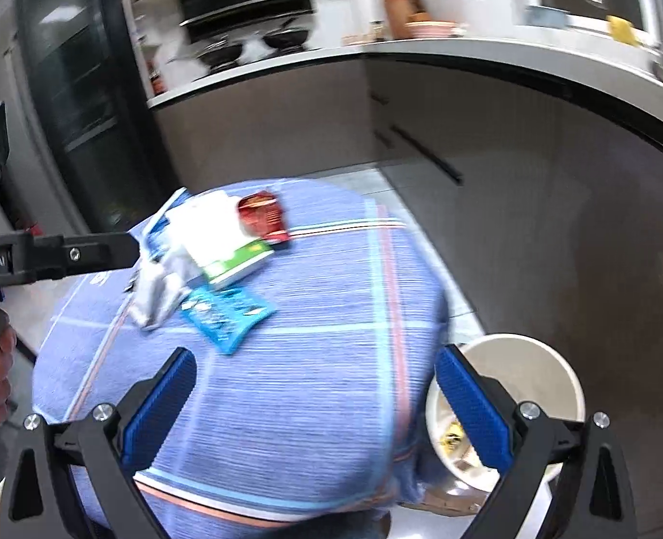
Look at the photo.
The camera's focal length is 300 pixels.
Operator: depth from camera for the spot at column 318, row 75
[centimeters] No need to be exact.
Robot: 140 centimeters
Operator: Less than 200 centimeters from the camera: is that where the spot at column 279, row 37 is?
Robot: Yes
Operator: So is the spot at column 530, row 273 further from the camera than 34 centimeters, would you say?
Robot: Yes
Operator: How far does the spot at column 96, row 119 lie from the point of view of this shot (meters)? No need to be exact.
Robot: 1.23 meters
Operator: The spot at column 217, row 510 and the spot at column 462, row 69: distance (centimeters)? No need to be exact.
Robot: 89 centimeters
